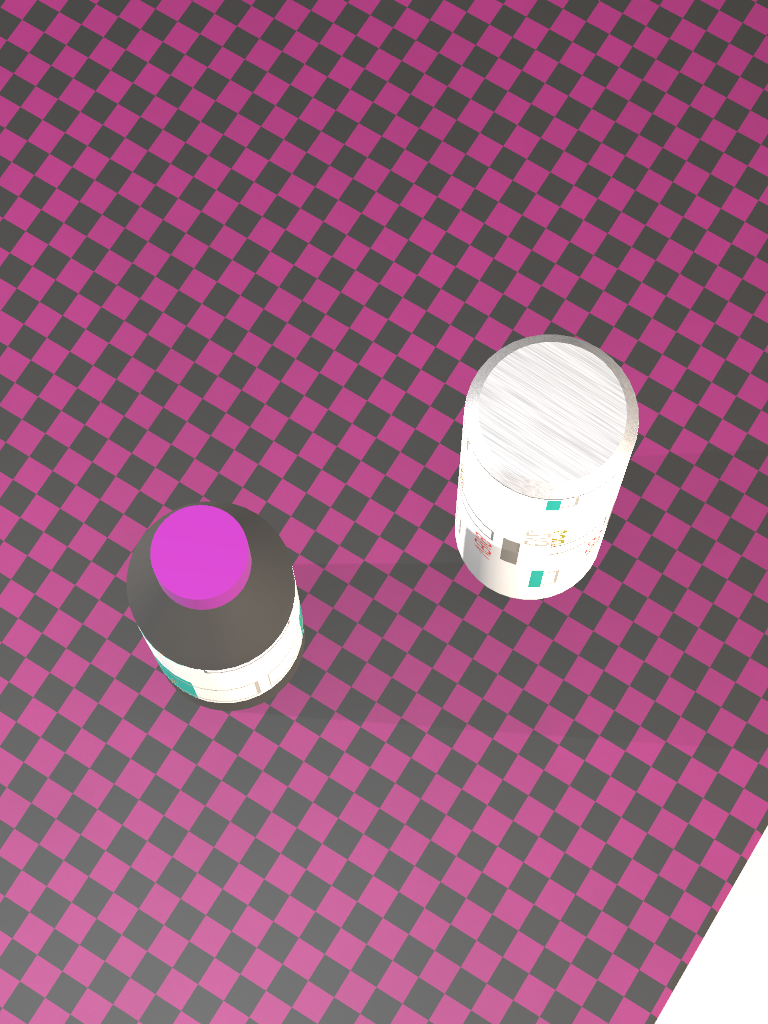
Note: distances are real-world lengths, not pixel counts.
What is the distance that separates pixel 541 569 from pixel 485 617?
0.051 meters

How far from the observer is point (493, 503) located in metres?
0.651

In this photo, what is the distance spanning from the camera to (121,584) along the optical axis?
0.754 meters

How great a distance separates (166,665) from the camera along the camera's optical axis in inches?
27.33

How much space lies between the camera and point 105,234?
79.3cm

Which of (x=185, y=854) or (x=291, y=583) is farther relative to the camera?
(x=185, y=854)

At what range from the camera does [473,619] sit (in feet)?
2.458

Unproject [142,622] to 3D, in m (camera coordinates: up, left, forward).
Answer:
(-0.035, 0.077, 0.664)

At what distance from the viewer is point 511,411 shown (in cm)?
63.0

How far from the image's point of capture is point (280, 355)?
2.553 feet

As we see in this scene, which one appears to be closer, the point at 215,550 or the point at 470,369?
the point at 215,550

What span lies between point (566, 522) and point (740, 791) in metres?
0.141

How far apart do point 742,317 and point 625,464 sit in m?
0.170

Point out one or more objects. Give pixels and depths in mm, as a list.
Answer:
- bottle [218,604]: 642 mm

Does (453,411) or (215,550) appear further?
(453,411)

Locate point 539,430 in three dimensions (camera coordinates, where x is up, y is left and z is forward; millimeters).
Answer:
(25, -47, 628)

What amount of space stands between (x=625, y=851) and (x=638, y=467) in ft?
0.461

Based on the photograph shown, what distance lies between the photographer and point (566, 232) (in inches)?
31.14
